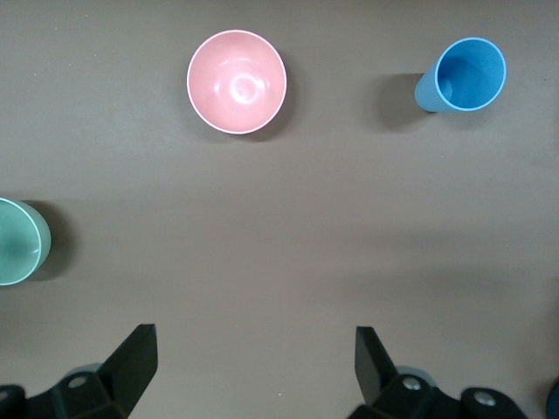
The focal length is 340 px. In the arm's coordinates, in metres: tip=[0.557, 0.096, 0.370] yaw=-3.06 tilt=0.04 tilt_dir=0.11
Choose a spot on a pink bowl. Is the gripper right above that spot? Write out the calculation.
Pink bowl: pixel (237, 82)
Spot straight below the gripper: (283, 221)
Error right in the picture: about -0.063 m
Error up in the picture: about 0.208 m
Picture right, in the arm's axes = (cos(yaw), sin(yaw)) = (cos(-3.06), sin(-3.06)) = (-0.997, -0.082)
Picture up, in the arm's axes = (-sin(yaw), cos(yaw)) = (0.082, -0.997)
Move = error right * picture right + error up * picture up = -0.063 * (-0.997, -0.082) + 0.208 * (0.082, -0.997) = (0.080, -0.202) m
Target = tip + move = (0.557, 0.096) + (0.080, -0.202) = (0.637, -0.106) m
Distance to move = sqrt(0.080^2 + (-0.202)^2) = 0.217 m
Lined up (within 0.02 m)? 0.217 >= 0.02, so no
